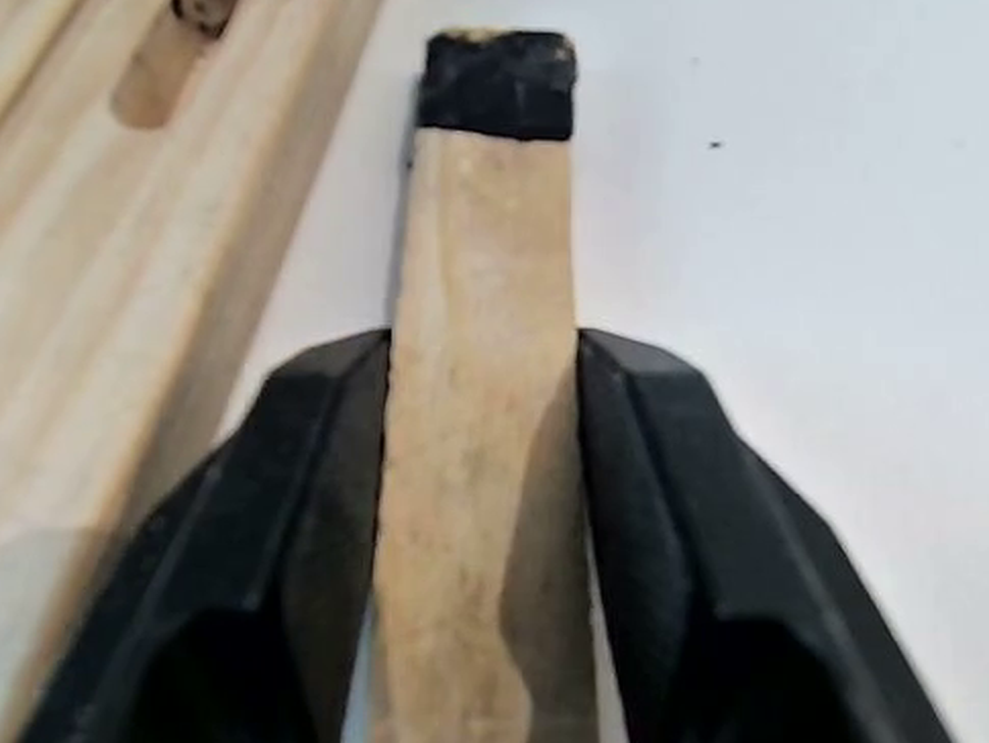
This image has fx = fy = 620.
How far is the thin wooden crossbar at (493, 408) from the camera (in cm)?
8.8
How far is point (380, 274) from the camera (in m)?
0.100
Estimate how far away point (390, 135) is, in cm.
11.2
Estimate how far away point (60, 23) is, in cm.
10.3
